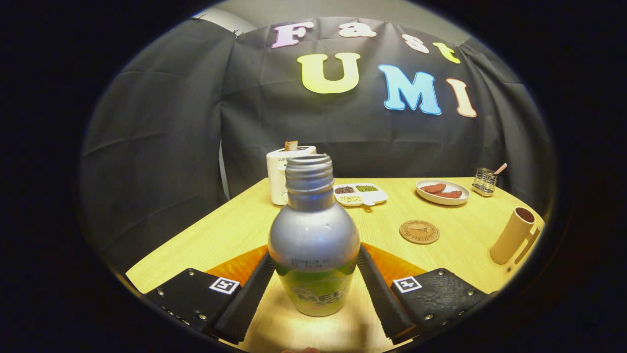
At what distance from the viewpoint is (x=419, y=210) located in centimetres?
33.5

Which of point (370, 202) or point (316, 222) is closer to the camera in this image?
point (316, 222)

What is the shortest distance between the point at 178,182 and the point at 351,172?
2.539 feet

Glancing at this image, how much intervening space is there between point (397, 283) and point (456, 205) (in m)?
0.424

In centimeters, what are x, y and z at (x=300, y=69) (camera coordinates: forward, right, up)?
(60.3, -6.4, 57.6)

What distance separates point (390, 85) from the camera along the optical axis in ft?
1.878

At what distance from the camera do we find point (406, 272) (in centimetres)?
7.9

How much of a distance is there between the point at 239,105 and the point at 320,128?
1.446 feet

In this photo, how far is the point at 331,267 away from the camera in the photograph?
0.087 meters

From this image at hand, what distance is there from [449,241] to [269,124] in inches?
30.95

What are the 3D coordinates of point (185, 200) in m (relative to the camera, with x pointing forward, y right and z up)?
(0.562, -0.585, -0.117)

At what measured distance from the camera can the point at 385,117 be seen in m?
0.618

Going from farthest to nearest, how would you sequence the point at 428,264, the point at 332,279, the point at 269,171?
the point at 269,171
the point at 428,264
the point at 332,279

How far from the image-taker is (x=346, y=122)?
0.646 metres

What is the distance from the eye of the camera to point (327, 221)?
95mm

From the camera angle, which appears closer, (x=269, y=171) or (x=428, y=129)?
(x=269, y=171)

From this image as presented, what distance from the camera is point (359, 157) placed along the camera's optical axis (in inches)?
26.60

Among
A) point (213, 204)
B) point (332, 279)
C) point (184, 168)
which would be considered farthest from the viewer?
point (213, 204)

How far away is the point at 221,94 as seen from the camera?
26.51 inches

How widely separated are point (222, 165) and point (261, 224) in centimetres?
62.6

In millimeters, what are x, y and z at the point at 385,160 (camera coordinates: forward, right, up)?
(663, 315, 81)

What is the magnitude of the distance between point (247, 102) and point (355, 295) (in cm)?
87.5

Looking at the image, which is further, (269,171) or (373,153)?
(373,153)
